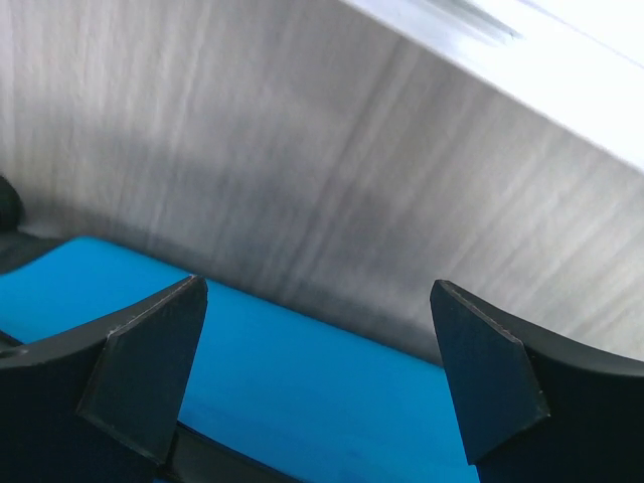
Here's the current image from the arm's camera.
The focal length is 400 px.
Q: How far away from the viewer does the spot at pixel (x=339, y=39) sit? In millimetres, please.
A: 164 mm
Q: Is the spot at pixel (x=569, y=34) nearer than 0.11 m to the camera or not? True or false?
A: False
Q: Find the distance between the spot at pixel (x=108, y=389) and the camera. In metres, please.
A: 0.084 m
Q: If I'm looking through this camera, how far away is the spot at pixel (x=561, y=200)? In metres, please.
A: 0.172 m
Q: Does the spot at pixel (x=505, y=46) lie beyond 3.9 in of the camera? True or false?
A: True
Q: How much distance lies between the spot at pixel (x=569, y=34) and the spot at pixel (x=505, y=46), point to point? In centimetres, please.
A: 2.2 cm
